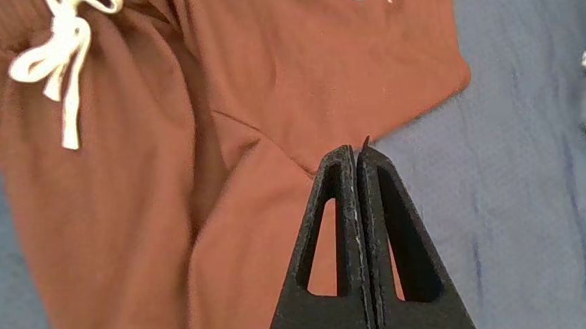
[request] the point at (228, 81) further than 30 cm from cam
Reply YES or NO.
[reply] YES
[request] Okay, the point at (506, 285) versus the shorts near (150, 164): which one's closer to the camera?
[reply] the shorts near (150, 164)
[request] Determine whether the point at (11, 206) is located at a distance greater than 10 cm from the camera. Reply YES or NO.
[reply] YES
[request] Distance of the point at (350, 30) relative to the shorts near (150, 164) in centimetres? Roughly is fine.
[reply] 23 cm
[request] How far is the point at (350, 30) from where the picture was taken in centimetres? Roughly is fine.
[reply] 44 cm
